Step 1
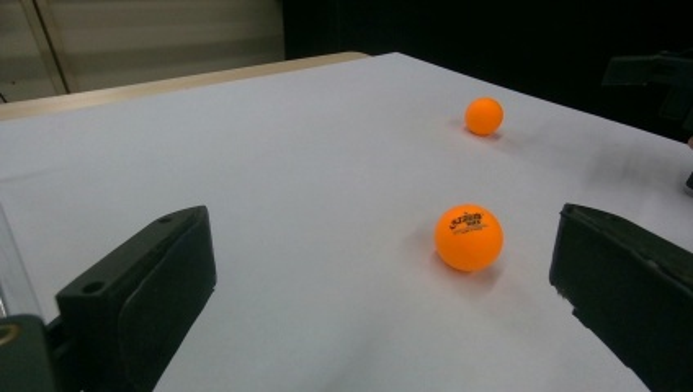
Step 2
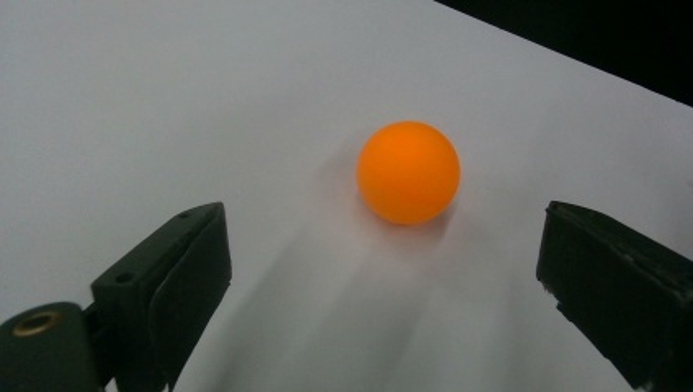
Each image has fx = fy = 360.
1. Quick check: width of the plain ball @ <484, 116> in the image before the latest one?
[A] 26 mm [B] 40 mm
[B]
